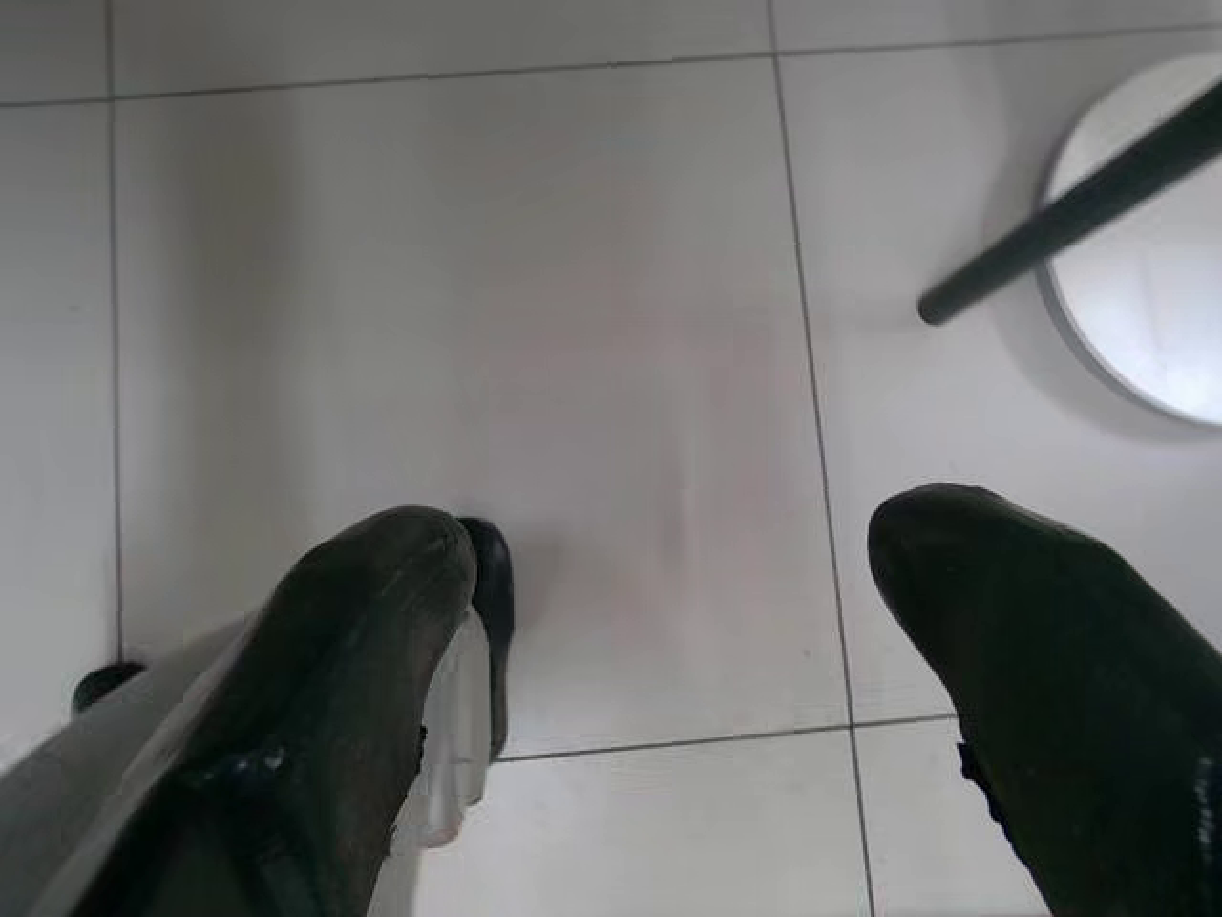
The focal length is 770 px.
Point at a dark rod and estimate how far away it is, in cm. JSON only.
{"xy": [1070, 201], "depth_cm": 40.9}
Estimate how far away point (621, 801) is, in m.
0.585
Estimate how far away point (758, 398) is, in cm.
60.6
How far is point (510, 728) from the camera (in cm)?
58.8
